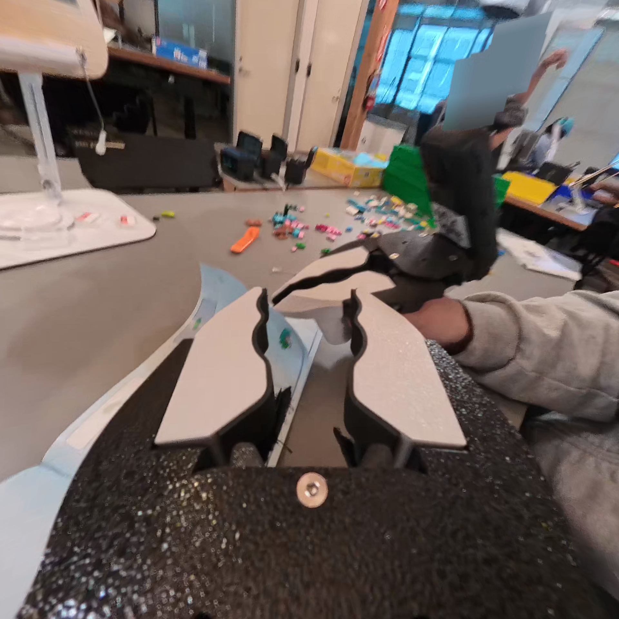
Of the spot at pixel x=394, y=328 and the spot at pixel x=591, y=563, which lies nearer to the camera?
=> the spot at pixel x=394, y=328
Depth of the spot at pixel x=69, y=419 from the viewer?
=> around 16.7 centimetres
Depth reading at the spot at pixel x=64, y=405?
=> around 17.2 centimetres
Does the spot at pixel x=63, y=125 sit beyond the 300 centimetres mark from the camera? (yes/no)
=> no
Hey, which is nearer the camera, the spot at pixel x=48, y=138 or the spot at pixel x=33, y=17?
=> the spot at pixel x=33, y=17
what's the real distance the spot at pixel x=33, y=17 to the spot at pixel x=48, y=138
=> around 10.7 centimetres
